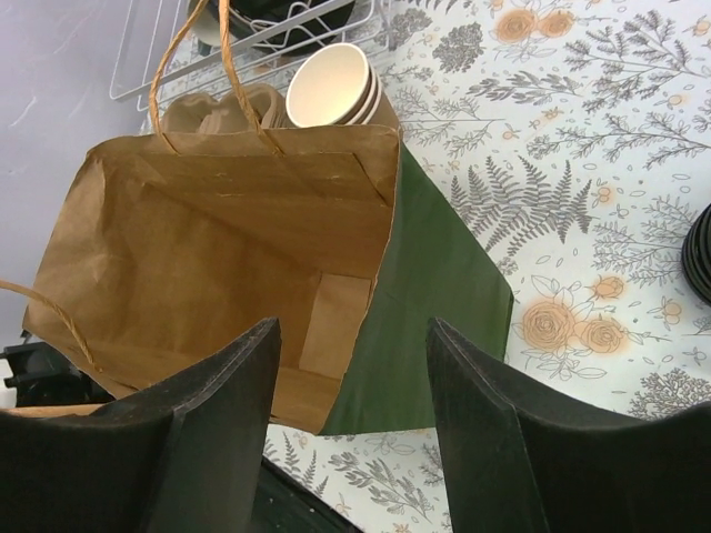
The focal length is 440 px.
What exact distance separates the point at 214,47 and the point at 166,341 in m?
0.524

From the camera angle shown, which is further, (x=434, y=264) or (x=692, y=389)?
(x=692, y=389)

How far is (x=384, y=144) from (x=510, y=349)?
0.265 metres

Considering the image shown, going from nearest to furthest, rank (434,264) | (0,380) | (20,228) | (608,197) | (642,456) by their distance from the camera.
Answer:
(642,456), (434,264), (608,197), (0,380), (20,228)

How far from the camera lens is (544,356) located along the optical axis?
0.360 meters

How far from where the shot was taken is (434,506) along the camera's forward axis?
371 mm

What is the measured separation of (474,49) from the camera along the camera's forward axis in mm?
469

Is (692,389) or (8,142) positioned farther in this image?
(8,142)

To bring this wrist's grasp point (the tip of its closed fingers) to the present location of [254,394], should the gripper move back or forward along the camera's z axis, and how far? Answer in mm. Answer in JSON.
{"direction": "back", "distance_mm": 34}

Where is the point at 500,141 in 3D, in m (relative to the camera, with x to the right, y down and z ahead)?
(0.142, -0.128, 0.427)

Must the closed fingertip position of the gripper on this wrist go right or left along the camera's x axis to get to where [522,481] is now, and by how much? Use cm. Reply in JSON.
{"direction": "right", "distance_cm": 2.6}

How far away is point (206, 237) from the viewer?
13.64 inches

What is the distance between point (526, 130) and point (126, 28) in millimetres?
688

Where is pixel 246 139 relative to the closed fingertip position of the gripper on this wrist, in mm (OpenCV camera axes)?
(-49, -80, 50)

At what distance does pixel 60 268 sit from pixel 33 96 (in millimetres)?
582

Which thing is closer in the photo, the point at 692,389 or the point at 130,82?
the point at 692,389

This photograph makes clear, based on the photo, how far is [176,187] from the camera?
286 millimetres

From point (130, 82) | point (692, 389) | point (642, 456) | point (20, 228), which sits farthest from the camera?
point (130, 82)

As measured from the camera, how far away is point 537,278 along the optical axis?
1.241 feet

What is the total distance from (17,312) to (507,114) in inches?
32.75

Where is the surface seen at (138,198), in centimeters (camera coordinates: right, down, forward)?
(-14.7, -4.9, 29.3)

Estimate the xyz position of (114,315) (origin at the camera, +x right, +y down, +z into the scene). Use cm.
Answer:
(-15.8, 2.9, 28.4)

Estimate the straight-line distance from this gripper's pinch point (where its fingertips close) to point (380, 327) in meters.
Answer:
0.021

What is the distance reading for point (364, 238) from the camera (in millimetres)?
300

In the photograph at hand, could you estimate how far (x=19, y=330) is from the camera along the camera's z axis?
29.78 inches

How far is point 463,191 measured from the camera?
1.418 feet

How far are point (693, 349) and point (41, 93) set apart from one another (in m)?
0.882
